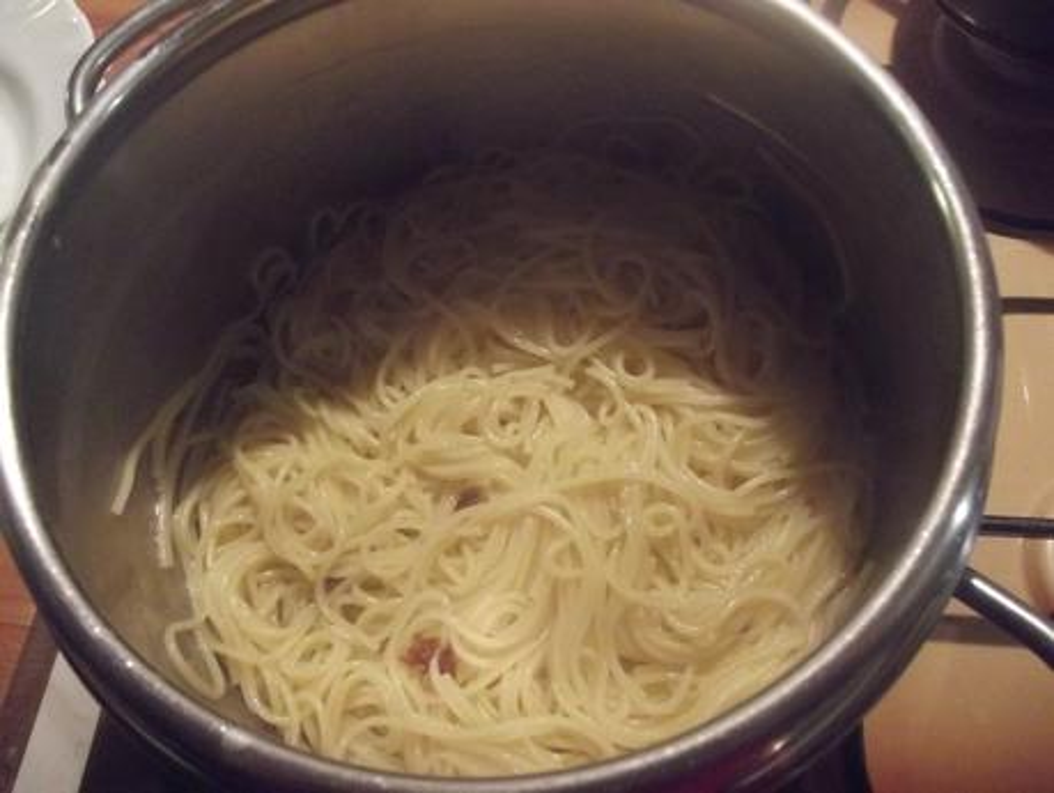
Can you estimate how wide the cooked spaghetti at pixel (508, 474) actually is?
190 millimetres.
